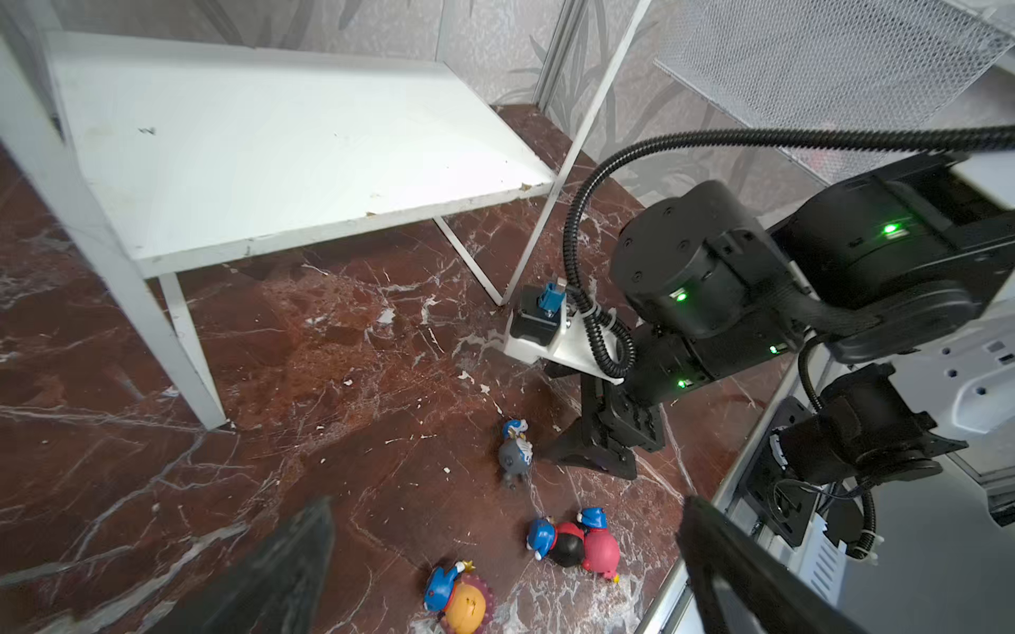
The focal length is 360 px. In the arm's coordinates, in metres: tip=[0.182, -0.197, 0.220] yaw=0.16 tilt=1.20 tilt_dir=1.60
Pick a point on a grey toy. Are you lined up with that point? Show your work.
Grey toy: at (516, 450)
Where the gripper would land if it went straight down: (404, 599)
Error right in the picture: about 0.079 m
Error up in the picture: about 0.100 m
Picture right, in the arm's axes = (cos(yaw), sin(yaw)) = (cos(0.16), sin(0.16)) = (0.987, 0.159)
Picture up, in the arm's axes = (-sin(yaw), cos(yaw)) = (-0.159, 0.987)
Move = error right * picture right + error up * picture up = 0.079 * (0.987, 0.159) + 0.100 * (-0.159, 0.987) = (0.062, 0.111) m
Target = tip + move = (0.182, -0.197) + (0.062, 0.111) = (0.244, -0.086) m
Distance to move = sqrt(0.062^2 + 0.111^2) = 0.127 m
Lined up (within 0.02 m)? 0.127 >= 0.02, so no
